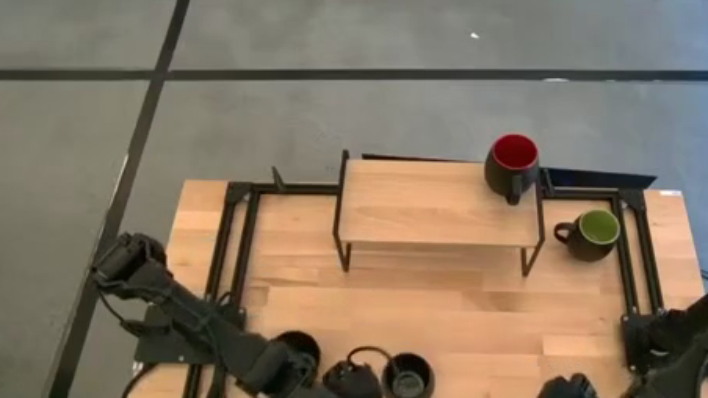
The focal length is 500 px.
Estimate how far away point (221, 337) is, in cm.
64.8
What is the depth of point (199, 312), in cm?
64.6
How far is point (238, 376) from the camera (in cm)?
63.8
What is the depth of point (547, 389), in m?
0.73
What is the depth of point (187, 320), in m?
0.64
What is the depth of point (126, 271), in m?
0.68
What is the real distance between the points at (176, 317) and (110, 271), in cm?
12.4
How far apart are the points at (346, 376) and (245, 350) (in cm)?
16.3
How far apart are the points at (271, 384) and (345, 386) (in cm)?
12.0
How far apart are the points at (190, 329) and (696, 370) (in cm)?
64.3
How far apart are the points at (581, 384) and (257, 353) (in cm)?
49.3
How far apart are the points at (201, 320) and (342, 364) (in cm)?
24.4
